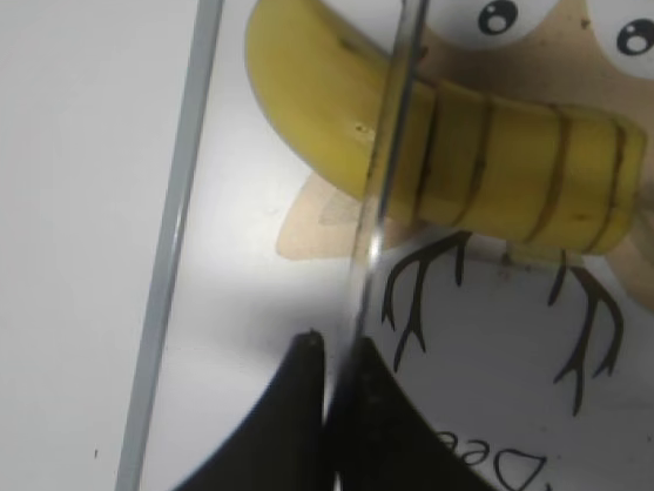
<question>How far is the spot at pixel (x=34, y=357) from where the picture was taken?</question>
<answer>210 millimeters</answer>
<question>Give an estimate of the distance between the spot at pixel (x=161, y=102) and the banana at (x=330, y=93).</question>
<answer>72 millimeters</answer>
<question>Which is at a greater distance from the camera, the spot at pixel (x=479, y=237) or the banana at (x=330, y=93)?</question>
<answer>the spot at pixel (x=479, y=237)</answer>
<question>Find the depth of the spot at pixel (x=307, y=187).</question>
<answer>185 millimeters</answer>
<question>Distance of the spot at pixel (x=116, y=304) relative to the spot at pixel (x=479, y=237)?</question>
<answer>125 millimeters</answer>
<question>The spot at pixel (x=288, y=411) and the spot at pixel (x=161, y=102): which is further from the camera?</question>
<answer>the spot at pixel (x=161, y=102)</answer>
<question>how far between the spot at pixel (x=71, y=163) and the spot at pixel (x=34, y=357)</question>
<answer>71 millimeters</answer>
<question>What's the distance to the spot at pixel (x=116, y=304) from the camera position?</question>
<answer>203 millimeters</answer>
